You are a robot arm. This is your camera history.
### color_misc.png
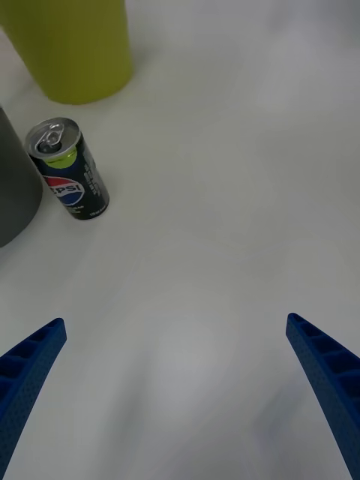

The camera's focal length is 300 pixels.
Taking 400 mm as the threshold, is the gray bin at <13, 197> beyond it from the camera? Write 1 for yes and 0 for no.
0

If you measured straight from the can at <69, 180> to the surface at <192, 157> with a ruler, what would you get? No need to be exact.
Approximately 161 mm

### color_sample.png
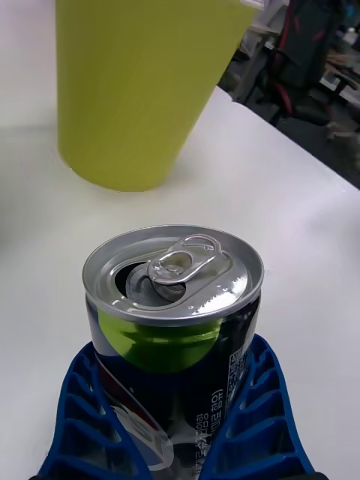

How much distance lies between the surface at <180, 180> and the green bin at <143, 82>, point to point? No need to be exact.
Approximately 184 mm

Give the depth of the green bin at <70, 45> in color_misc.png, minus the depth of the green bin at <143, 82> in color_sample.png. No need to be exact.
105 mm

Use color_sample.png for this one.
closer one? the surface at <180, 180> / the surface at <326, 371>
The surface at <326, 371>

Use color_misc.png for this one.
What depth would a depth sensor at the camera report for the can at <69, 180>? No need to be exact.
Approximately 285 mm

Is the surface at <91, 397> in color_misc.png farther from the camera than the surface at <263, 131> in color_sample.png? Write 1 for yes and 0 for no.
0

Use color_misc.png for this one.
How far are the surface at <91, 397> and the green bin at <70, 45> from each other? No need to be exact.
Approximately 409 mm

